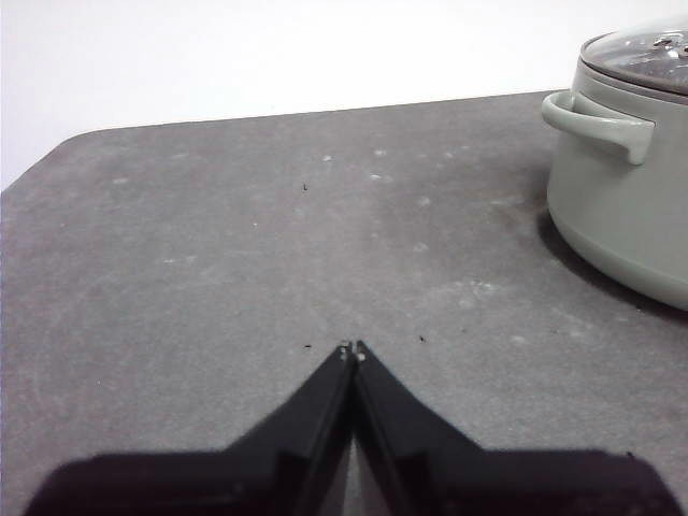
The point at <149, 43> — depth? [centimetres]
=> 68.4 centimetres
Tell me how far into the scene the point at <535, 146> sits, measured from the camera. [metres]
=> 0.563 metres
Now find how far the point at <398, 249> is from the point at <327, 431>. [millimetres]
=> 314 millimetres
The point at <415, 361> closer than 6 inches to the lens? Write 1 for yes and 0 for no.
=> 0
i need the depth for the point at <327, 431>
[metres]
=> 0.088 metres
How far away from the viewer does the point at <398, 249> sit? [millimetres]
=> 398 millimetres
